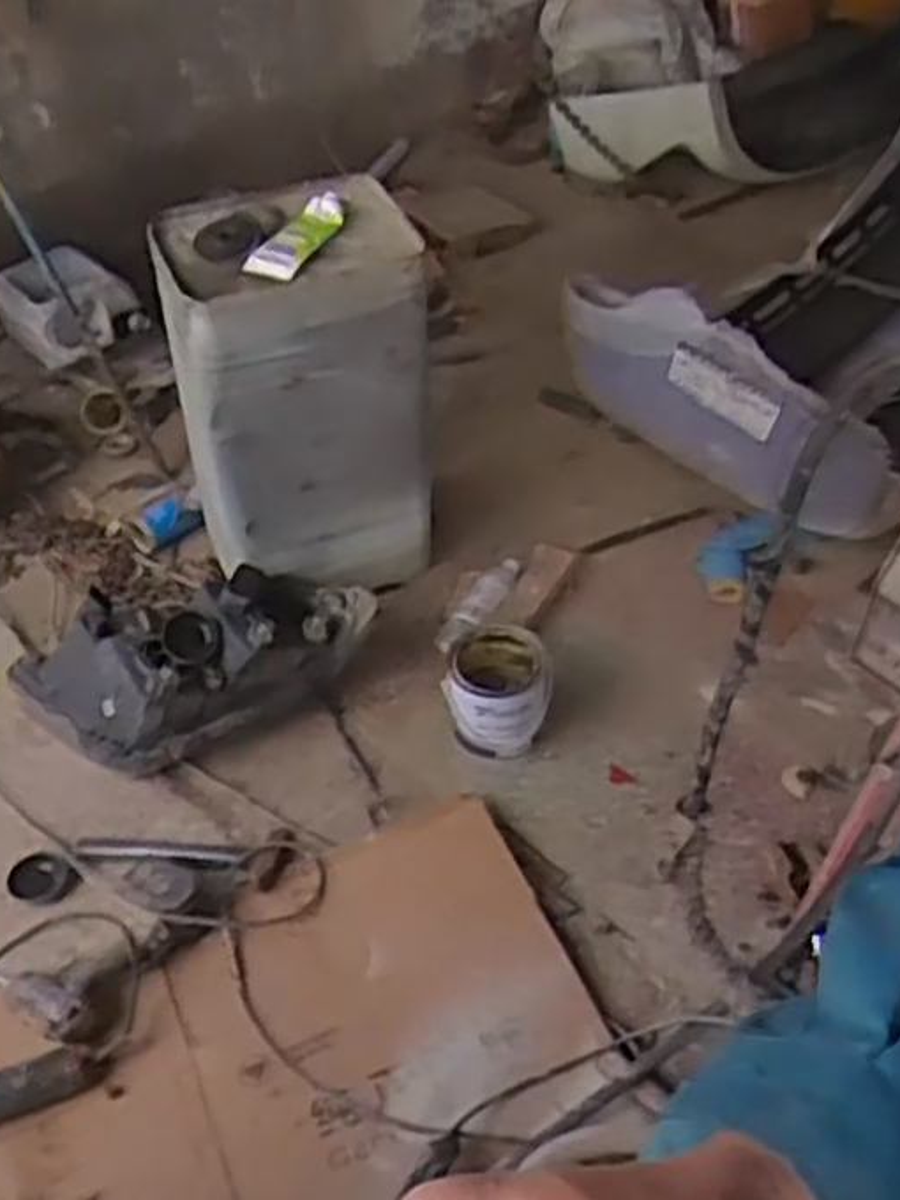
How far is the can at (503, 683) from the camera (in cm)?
190.7
